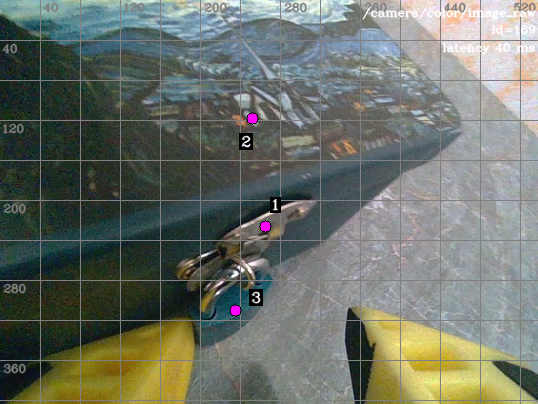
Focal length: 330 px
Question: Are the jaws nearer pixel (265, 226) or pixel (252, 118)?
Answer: Nearer: pixel (265, 226)

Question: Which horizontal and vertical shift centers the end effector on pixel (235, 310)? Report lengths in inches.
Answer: Move 0.4 in to the left and 0.1 in up to align with pixel (235, 310).

